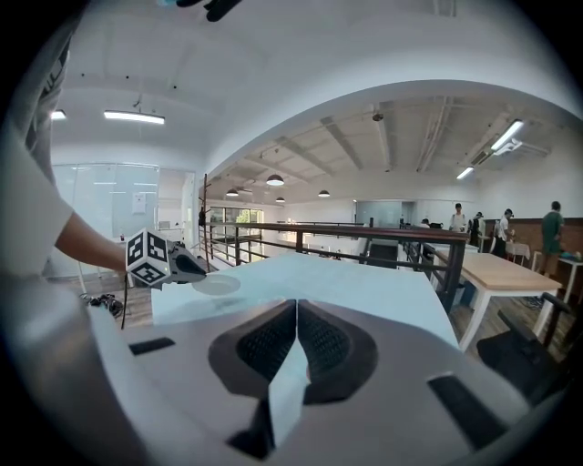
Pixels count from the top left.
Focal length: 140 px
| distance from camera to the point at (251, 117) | 1.647 m. |
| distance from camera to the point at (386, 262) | 0.882 m. |
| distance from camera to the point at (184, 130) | 2.448 m. |
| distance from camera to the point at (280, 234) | 7.770 m. |
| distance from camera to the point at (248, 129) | 1.698 m. |
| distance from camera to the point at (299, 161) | 5.192 m. |
